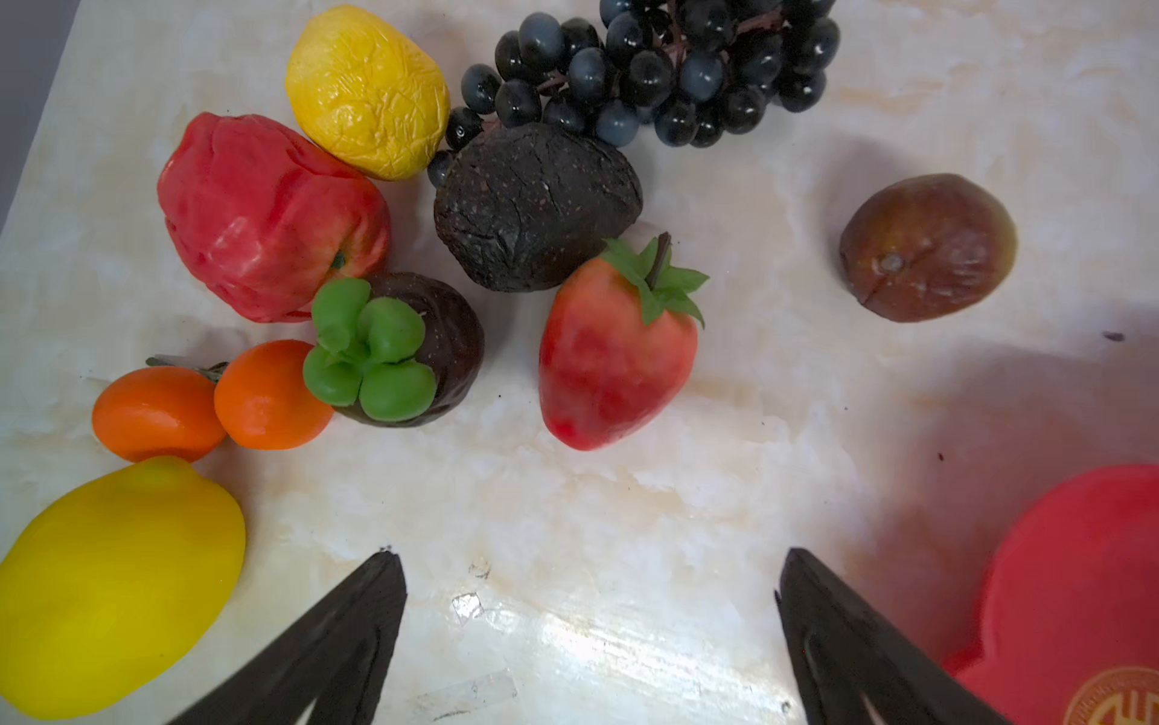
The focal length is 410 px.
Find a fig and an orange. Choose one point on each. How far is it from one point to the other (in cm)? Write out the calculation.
Fig: pixel (931, 235), depth: about 13.9 cm
Orange: pixel (271, 416), depth: about 15.8 cm
Offset in the image plane: about 24.9 cm
Depth offset = 15.8 - 13.9 = 1.9 cm
Straight-line distance = sqrt(offset in the image plane^2 + depth offset^2) = sqrt(24.9^2 + 1.9^2) = 25.0 cm
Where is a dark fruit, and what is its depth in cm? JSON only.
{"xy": [480, 79], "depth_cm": 17.0}
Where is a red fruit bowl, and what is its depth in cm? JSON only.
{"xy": [1060, 660], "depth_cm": 12.7}
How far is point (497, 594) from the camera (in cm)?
18.2
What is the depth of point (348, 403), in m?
0.136
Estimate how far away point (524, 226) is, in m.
0.138
